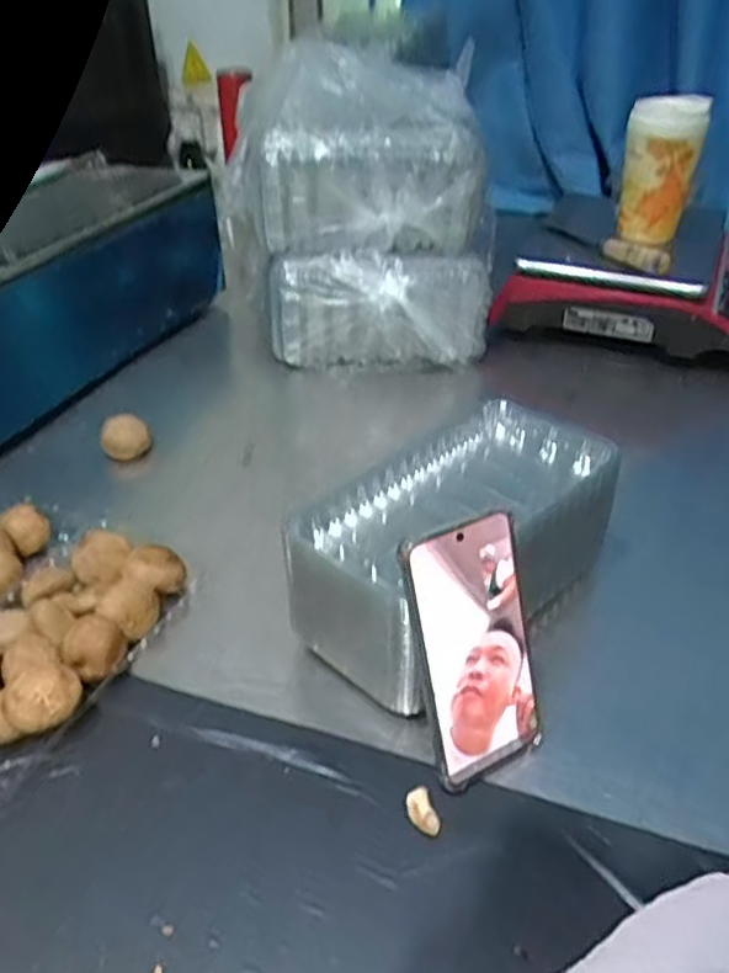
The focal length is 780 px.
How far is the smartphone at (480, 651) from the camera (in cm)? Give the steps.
Edge pixels: (455, 526), (491, 771)
Actual size across the view ≈ 14.5 cm
Size in pixels = √((491 - 455)² + (771 - 526)²) = 248 px
Distance = focal length · actual size / size in pixels = 780 · 14.5 / 248 = 45.6 cm
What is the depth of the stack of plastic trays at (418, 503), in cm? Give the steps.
Edge pixels: (324, 663), (603, 437)
Actual size across the view ≈ 26.6 cm
Size in pixels = √((603 - 324)² + (663 - 437)²) = 359 px
Distance = focal length · actual size / size in pixels = 780 · 26.6 / 359 = 57.8 cm
